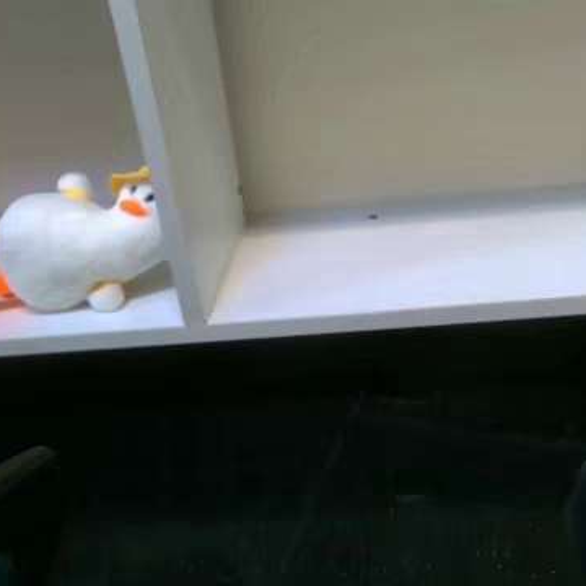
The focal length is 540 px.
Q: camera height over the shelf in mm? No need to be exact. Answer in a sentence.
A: The camera is at 158 mm.
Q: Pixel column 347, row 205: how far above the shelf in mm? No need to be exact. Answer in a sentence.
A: Its height is 0 mm.
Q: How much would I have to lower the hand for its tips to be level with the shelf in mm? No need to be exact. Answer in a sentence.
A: I'd estimate 84 mm.
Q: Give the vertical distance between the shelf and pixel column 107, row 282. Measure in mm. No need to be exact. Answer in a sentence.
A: Its height is 16 mm.
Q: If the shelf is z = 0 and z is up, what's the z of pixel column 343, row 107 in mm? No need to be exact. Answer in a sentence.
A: Its height is 84 mm.
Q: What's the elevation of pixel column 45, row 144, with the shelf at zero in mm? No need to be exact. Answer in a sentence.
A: It's 83 mm up.
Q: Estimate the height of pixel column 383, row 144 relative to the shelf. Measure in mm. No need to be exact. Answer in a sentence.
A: It's 51 mm up.
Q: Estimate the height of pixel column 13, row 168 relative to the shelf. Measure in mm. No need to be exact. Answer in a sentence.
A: It's 66 mm up.
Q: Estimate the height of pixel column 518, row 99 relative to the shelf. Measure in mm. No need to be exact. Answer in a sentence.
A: It's 77 mm up.
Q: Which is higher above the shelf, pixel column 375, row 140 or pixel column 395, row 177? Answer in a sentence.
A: Pixel column 375, row 140 is higher.
